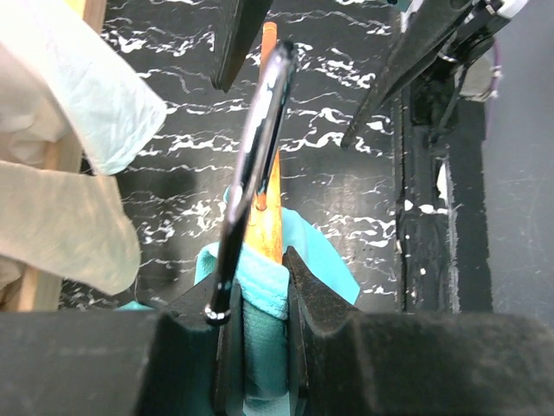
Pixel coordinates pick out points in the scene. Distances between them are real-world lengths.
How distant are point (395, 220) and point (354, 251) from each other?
2.95 inches

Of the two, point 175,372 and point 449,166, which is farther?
point 449,166

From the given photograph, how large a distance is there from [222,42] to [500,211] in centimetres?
48.8

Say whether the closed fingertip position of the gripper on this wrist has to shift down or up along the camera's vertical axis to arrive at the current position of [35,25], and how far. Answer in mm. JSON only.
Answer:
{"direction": "up", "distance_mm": 126}

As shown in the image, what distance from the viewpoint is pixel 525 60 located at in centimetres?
54.4

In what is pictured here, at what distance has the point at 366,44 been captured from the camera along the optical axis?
21.30 inches

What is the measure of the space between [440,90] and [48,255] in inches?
21.42

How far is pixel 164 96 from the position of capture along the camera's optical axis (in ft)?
1.68

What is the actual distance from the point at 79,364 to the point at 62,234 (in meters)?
0.24

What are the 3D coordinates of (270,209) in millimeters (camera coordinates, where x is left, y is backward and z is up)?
(0, -96, 0)

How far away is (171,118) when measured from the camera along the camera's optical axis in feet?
1.65

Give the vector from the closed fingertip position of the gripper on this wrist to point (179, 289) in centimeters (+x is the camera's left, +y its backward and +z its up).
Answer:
(11.9, -30.1, -8.7)

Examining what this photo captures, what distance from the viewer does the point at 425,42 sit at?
0.465 ft

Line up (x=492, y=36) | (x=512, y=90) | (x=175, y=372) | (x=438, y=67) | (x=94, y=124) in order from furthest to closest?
1. (x=512, y=90)
2. (x=438, y=67)
3. (x=492, y=36)
4. (x=94, y=124)
5. (x=175, y=372)

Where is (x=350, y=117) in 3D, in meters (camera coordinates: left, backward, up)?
(-0.120, -0.512, 0.140)

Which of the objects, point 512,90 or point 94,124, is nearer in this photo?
point 94,124

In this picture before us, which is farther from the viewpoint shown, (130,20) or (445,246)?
(130,20)

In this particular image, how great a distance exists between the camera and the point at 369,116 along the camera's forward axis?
16.5cm

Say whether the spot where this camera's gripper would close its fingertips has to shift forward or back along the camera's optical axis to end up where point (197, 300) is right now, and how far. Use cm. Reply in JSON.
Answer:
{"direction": "back", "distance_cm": 6.3}

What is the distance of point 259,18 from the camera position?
0.18 m

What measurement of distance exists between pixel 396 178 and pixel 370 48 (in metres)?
0.22

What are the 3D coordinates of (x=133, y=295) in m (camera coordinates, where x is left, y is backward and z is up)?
(0.181, -0.447, -0.112)

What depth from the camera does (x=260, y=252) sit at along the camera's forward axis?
0.313 feet

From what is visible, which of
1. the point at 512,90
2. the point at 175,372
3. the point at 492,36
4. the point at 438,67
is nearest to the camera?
the point at 175,372

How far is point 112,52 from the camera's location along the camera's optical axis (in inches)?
10.57

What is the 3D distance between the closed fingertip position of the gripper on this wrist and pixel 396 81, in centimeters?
9.9

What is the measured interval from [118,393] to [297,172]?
470 mm
